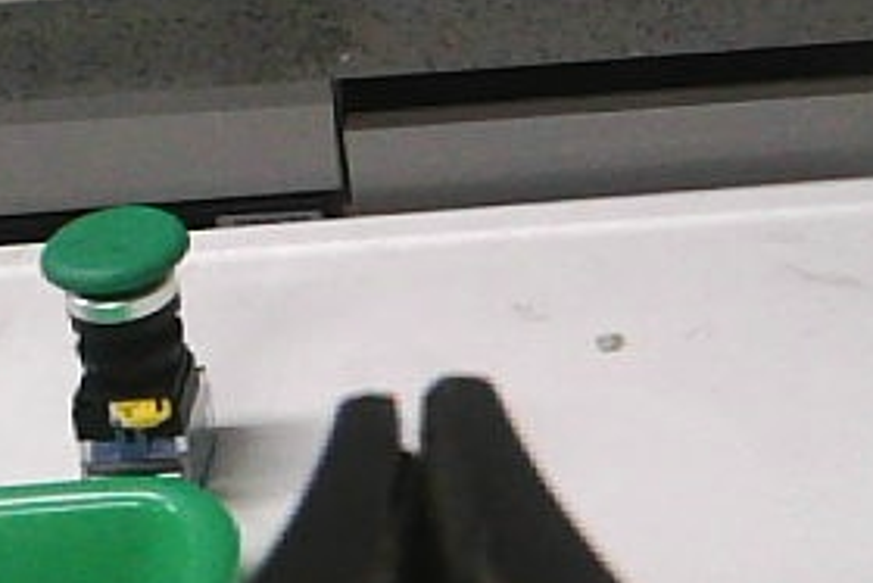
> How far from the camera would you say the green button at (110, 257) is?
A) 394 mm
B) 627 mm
A
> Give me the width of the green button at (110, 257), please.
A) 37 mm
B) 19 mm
A
